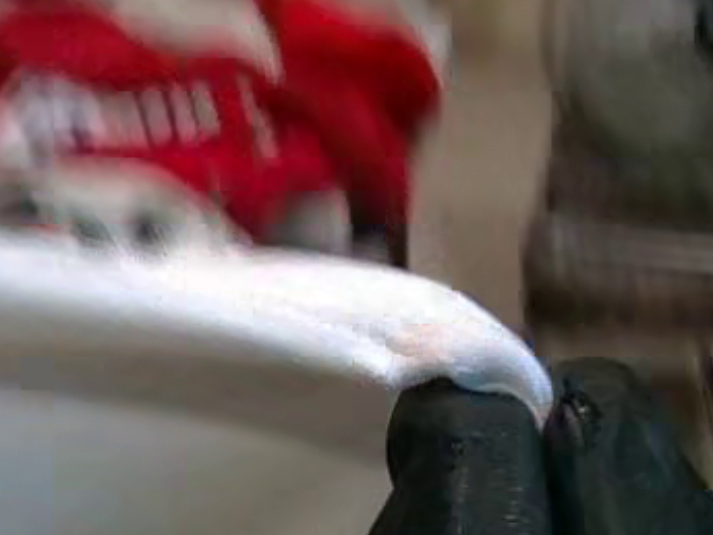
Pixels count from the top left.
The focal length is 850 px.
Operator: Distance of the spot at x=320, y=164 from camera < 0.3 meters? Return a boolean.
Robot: False
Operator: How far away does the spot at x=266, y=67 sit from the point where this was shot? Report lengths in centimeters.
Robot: 58.7
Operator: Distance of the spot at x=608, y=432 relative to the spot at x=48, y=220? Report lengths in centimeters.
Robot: 43.8
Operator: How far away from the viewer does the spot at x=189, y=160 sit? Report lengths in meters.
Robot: 0.532
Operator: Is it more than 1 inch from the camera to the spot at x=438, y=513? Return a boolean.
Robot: True
